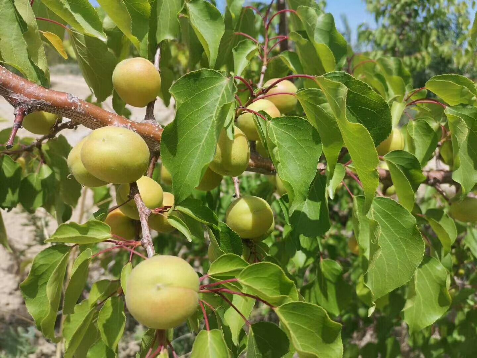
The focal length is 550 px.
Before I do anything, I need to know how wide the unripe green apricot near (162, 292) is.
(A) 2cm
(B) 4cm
B
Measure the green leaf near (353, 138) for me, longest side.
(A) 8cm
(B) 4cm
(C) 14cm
A
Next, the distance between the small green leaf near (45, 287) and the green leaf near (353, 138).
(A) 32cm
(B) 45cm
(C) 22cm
C
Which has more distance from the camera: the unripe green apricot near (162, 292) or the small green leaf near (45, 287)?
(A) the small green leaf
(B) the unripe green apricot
A
